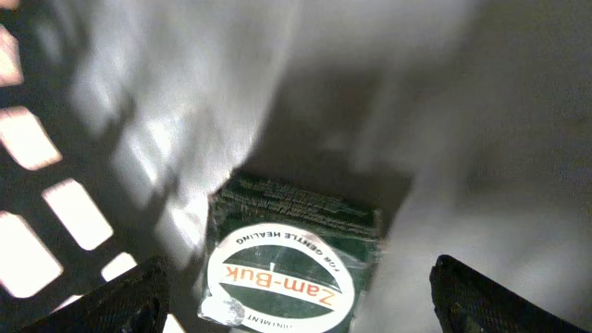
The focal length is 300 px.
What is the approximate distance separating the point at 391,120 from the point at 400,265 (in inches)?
2.59

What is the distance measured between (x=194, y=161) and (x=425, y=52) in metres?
0.100

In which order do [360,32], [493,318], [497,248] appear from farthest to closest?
[497,248]
[360,32]
[493,318]

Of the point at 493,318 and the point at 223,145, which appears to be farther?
the point at 223,145

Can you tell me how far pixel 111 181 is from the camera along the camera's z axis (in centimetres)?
13.3

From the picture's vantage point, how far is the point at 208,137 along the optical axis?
0.125 metres

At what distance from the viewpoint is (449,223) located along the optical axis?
123 millimetres

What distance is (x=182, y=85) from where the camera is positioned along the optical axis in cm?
11.9

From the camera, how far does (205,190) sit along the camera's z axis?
13.4 centimetres

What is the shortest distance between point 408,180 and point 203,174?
0.086m

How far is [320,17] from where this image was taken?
0.340ft

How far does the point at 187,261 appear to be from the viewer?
0.147 m

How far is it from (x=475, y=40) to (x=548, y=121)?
0.039m

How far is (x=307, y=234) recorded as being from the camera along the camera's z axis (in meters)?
0.104

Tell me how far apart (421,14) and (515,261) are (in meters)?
0.107

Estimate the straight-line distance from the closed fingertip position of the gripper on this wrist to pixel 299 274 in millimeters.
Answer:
16

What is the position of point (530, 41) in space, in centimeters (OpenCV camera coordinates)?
(7.6, -4.1, 9.7)

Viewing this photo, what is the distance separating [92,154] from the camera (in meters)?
0.129

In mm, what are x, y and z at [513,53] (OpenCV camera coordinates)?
(72, -38, 99)

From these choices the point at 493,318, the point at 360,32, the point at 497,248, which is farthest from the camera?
the point at 497,248

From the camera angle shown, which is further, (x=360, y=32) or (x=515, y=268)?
(x=515, y=268)

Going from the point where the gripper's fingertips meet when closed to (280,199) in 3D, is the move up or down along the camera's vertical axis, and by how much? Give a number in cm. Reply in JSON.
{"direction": "up", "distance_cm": 2.1}

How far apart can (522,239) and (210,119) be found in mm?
136

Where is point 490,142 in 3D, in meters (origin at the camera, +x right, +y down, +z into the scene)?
(0.071, -0.009, 0.110)

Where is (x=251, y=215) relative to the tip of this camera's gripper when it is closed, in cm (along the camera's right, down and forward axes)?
(-1.6, -1.7, 1.1)

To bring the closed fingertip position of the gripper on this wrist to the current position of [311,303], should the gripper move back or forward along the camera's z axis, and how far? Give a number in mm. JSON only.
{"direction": "forward", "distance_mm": 19}
